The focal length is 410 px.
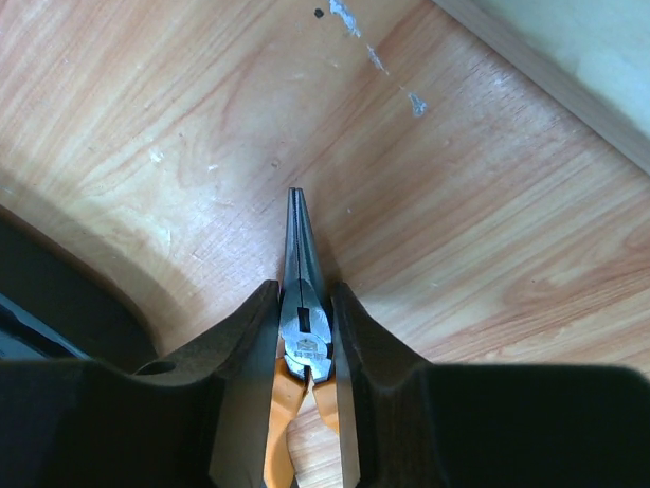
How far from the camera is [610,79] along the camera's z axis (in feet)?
0.197

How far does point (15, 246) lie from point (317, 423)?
14.4cm

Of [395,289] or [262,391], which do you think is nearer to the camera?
[262,391]

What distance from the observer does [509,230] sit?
12.8cm

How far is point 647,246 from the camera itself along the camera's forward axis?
0.397 feet

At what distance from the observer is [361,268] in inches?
5.70

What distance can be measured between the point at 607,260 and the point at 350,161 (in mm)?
85

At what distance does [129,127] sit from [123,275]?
0.064m

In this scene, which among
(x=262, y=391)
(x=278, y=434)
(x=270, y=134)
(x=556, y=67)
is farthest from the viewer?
(x=278, y=434)

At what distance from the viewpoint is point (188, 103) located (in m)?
0.131

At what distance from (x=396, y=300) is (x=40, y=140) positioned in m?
0.142

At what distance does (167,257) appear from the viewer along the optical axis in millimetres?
161

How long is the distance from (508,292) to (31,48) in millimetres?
177

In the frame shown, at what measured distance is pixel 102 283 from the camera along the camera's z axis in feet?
0.570

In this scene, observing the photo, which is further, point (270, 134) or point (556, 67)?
point (270, 134)

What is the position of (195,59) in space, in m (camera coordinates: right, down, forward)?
(-0.040, -0.056, 0.124)

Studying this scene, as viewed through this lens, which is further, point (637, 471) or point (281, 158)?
point (281, 158)

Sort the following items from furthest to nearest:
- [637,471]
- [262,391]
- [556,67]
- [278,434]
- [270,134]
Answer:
[278,434] → [270,134] → [262,391] → [556,67] → [637,471]

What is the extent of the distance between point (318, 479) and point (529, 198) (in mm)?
167

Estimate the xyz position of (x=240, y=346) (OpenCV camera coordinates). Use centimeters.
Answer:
(-1.8, 2.2, 8.9)

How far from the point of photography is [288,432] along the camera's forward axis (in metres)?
0.192

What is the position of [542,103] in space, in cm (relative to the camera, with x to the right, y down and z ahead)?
(5.9, -3.8, 11.0)

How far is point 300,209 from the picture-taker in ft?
0.422
